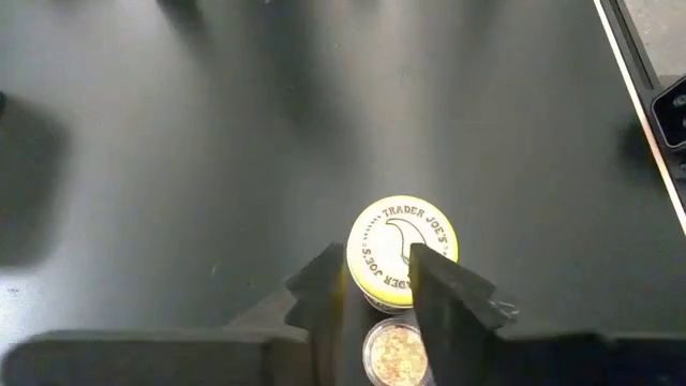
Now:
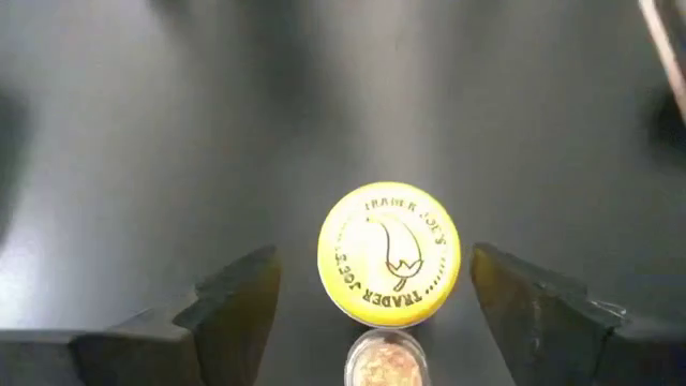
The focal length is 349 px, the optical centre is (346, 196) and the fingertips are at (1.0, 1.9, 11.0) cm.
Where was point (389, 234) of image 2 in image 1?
[403, 234]
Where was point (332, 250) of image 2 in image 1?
[360, 246]
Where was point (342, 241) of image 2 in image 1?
[367, 239]
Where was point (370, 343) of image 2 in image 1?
[385, 327]
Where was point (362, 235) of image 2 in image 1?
[383, 234]
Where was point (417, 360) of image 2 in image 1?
[423, 341]
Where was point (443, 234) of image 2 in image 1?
[444, 234]
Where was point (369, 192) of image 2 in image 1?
[387, 201]
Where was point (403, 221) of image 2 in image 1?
[414, 224]
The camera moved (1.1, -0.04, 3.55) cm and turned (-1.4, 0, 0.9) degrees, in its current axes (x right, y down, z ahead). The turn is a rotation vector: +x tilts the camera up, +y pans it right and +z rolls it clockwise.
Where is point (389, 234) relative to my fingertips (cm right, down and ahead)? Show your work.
Match in image 1: (403, 234)
Lens distortion: small, but the shift is too small to rely on once the turn is undone
Estimated depth ≈ 11.8 cm
Right of the camera = (x − centre x) × depth ÷ focal length = (389 − 346) × 11.8 ÷ 349 = 1.5 cm
Down from the camera = (y − centre y) × depth ÷ focal length = (234 − 196) × 11.8 ÷ 349 = 1.3 cm
From the fingertips = (right, down, depth) − fingertips = (1.5, 1.3, 11.8) − (1.0, 1.9, 11.0) = (0.5, -0.6, 0.8) cm
Between the fingers? maybe
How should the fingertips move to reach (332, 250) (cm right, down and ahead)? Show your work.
Match in image 1: (360, 246)
Lens distortion: small
With the camera's turn undone = (360, 246) rotated by (1.4, 0, -0.9) degrees = (361, 237)
Parallax in x = 361 − 332 = 29 px
Pixels from centre = 361 − 346 = 15 px
Depth = (focal length × move right − pixels from centre × move ahead) ÷ parallax = (349 × 1.1 − 15 × 3.55) ÷ 29 = (383.9 − 53.25) ÷ 29 = 330.65 ÷ 29 = 11.4 cm
Right of the camera = (x − centre x) × depth ÷ focal length = (332 − 346) × 11.4 ÷ 349 = -0.5 cm
Down from the camera = (y − centre y) × depth ÷ focal length = (250 − 196) × 11.4 ÷ 349 = 1.8 cm
From the fingertips = (right, down, depth) − fingertips = (-0.5, 1.8, 11.4) − (1.0, 1.9, 11.0) = (-1.5, -0.1, 0.4) cm
Between the fingers? yes
